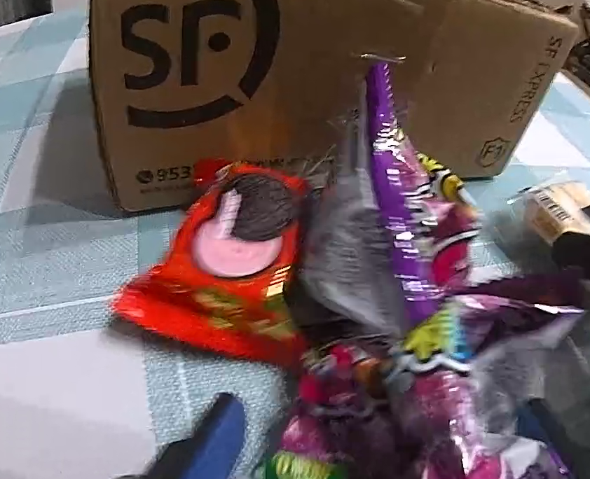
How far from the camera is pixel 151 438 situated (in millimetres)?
150

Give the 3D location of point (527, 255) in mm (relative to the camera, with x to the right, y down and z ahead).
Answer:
(143, 8, 241)

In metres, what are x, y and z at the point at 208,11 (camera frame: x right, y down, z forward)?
(-0.039, -0.092, 0.156)

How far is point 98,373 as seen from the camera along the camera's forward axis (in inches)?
6.52

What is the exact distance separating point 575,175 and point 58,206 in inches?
15.70

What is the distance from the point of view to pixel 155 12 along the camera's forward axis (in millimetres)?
150

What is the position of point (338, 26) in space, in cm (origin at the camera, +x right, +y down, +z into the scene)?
(1.5, -9.4, 17.5)

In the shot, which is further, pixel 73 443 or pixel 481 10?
pixel 481 10

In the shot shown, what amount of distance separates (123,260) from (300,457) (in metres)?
0.136

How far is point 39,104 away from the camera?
30.7cm

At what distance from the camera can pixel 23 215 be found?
0.732 ft

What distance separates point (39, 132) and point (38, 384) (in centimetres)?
20.4

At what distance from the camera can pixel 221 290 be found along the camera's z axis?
16.1 centimetres

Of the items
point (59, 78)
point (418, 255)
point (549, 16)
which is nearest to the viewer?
point (418, 255)

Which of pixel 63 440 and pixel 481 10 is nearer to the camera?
pixel 63 440

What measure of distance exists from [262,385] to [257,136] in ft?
0.387

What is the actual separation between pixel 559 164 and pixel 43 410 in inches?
16.12

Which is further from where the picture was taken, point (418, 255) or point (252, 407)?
point (252, 407)

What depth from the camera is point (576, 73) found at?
1861mm

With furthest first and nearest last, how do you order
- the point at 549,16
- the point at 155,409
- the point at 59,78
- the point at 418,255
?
the point at 59,78, the point at 549,16, the point at 155,409, the point at 418,255

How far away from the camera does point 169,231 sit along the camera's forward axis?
0.735ft

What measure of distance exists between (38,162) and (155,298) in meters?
0.168

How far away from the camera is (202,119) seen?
19.6 centimetres
